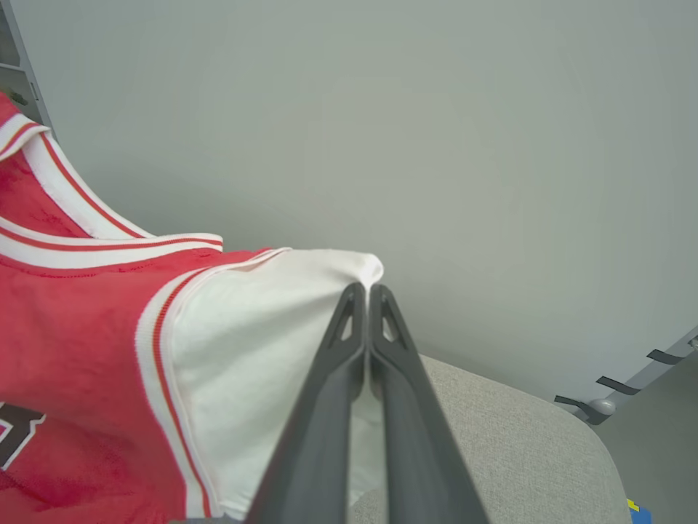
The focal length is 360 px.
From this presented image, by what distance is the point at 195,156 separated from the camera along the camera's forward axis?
613 millimetres

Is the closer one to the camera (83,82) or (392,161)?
(392,161)

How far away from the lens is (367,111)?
0.458 metres

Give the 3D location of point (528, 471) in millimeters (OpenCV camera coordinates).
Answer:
(188, 219, 367)

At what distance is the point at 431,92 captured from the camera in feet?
1.364

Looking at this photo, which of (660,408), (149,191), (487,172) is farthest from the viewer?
(660,408)

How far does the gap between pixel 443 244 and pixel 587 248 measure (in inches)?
7.27

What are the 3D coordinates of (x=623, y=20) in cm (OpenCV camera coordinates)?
(25.3, -22.3, 31.3)

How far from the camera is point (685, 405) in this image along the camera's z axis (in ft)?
3.242

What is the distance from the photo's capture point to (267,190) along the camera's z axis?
59.7cm

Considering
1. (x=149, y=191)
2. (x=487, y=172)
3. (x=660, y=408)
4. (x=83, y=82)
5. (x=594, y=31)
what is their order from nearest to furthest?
(x=594, y=31) < (x=487, y=172) < (x=83, y=82) < (x=149, y=191) < (x=660, y=408)

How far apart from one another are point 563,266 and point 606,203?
0.338 ft

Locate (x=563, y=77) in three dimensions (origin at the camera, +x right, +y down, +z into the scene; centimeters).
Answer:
(22.1, -18.9, 35.8)

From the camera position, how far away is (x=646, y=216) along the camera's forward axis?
403 mm

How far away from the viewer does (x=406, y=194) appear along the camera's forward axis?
0.508 metres

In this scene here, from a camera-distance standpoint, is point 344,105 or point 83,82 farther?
point 83,82

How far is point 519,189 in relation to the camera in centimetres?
44.3

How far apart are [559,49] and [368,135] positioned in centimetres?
22.8

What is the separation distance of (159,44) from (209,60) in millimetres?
85

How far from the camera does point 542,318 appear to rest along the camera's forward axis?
1.793 ft

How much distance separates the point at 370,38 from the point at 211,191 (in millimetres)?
388

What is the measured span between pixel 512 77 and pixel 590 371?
481 mm

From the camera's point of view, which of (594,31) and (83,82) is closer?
(594,31)
